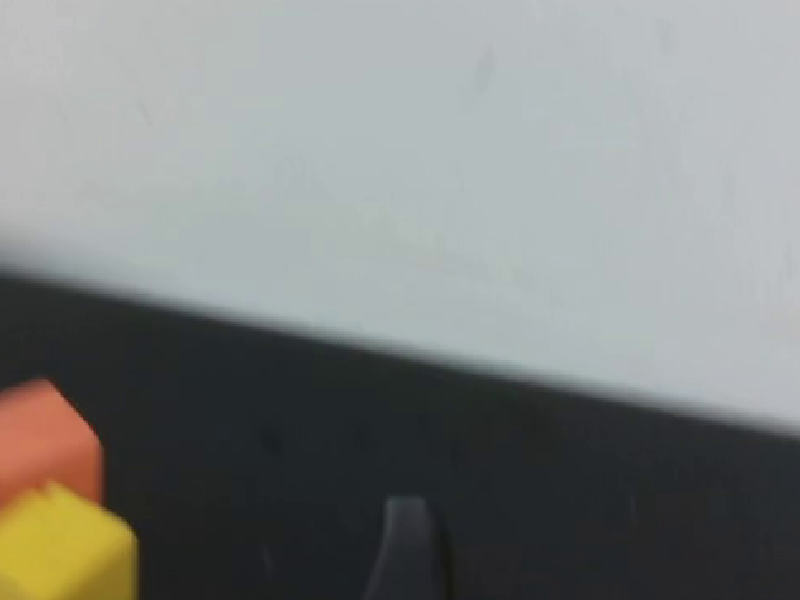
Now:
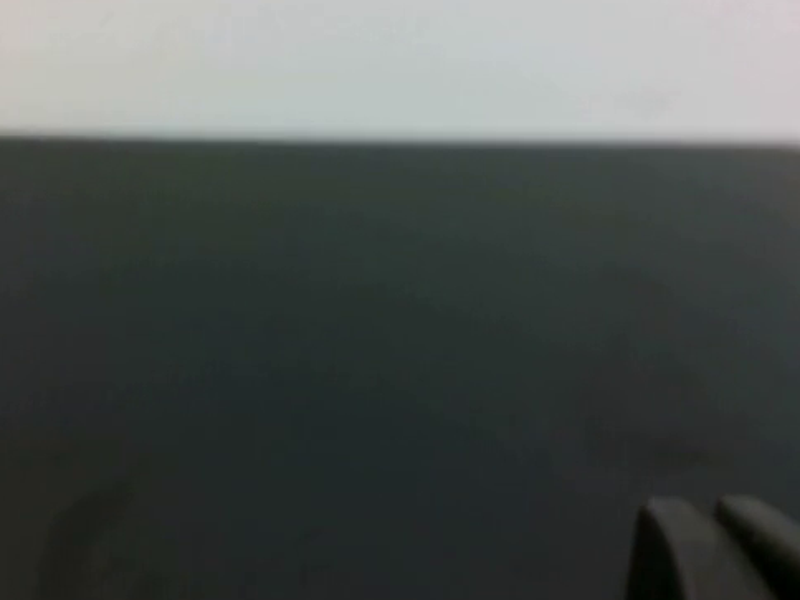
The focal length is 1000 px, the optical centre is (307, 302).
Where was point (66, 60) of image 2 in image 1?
[695, 331]
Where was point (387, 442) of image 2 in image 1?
out of view
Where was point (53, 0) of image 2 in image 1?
[706, 251]
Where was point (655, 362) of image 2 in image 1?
out of view
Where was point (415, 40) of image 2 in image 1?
out of view
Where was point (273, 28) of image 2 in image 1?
out of view
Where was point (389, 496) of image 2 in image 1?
out of view
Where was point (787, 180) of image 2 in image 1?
out of view
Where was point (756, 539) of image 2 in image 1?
on the gripper
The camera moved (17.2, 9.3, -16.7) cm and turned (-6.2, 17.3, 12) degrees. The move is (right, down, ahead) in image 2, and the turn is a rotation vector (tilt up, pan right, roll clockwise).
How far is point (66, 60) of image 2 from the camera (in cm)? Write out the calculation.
In image 1: (695, 331)
Lens distortion: small
Without the rotation = (695, 331) rotated by (6.2, -17.3, -12) degrees = (365, 178)
Shift in x = 365 - 66 = 299 px
Pixels from centre = 365 - 307 = 58 px
Depth = (focal length * move right - pixels from centre * move ahead) / shift = (1000 * 17.2 - 58 * (-16.7)) / 299 = (17200 - (-968.6)) / 299 = 18168.6 / 299 = 60.8 cm
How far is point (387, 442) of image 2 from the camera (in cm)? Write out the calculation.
In image 1: out of view, so can't triangulate
Estimated depth ≈ 40.5 cm
